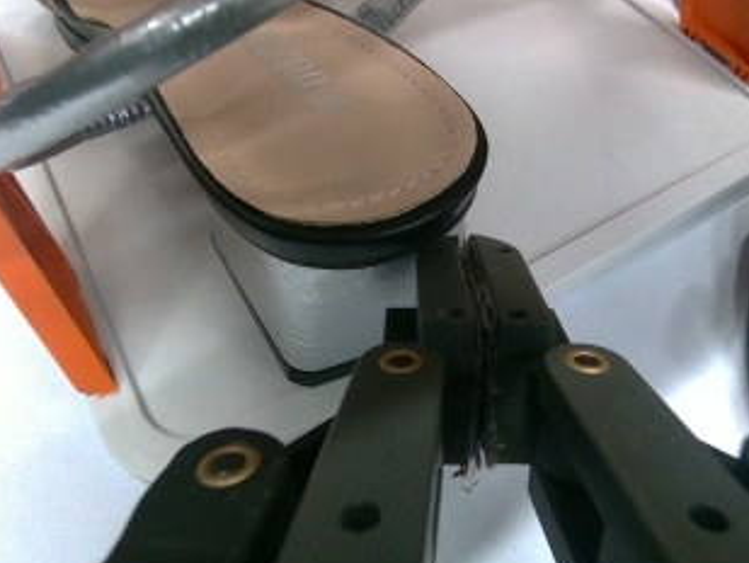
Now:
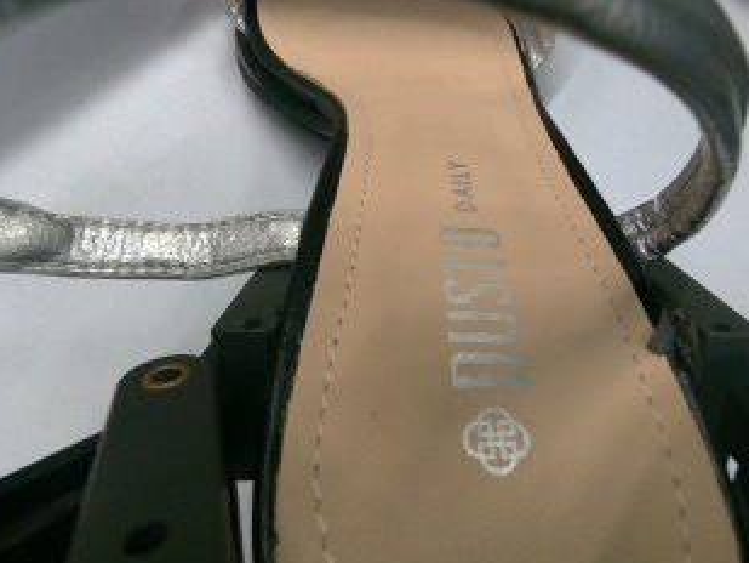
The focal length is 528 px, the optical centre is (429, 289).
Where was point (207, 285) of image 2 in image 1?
out of view
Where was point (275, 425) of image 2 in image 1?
on the gripper
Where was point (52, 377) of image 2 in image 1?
out of view
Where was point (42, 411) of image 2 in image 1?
out of view
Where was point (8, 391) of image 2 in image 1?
out of view
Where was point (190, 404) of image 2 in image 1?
on the gripper
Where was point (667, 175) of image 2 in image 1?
out of view
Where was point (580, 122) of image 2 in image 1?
out of view
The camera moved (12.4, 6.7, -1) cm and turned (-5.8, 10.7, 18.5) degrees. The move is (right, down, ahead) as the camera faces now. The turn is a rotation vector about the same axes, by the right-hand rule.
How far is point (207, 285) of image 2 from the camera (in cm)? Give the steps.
Same point in image 1: out of view, so can't triangulate
Estimated depth ≈ 12.2 cm
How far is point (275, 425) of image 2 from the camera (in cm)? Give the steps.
Same point in image 1: it moves with the camera, so can't triangulate
Estimated depth ≈ 6.2 cm
